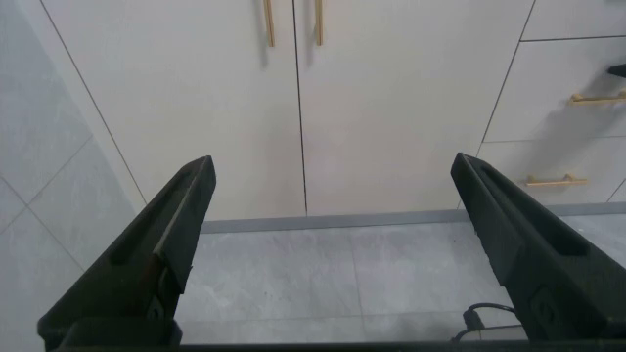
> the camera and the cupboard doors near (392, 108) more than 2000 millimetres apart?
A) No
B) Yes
A
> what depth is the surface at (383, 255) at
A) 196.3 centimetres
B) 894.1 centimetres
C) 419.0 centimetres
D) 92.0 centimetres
D
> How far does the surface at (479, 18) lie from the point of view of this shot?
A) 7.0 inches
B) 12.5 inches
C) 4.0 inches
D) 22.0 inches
D
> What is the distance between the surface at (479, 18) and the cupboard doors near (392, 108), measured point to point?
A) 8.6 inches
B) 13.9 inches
A
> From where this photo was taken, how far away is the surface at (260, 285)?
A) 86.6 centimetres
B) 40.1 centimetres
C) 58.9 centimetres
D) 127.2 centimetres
A
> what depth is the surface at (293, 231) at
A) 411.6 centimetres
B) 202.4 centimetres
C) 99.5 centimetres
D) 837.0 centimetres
C
